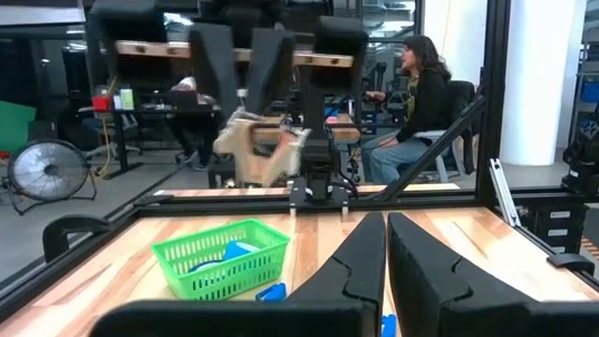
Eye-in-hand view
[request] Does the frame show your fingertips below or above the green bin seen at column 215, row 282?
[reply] above
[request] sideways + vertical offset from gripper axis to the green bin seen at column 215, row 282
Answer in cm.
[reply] left: 17.8; down: 22.9
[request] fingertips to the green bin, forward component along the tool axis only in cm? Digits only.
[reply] 26.4
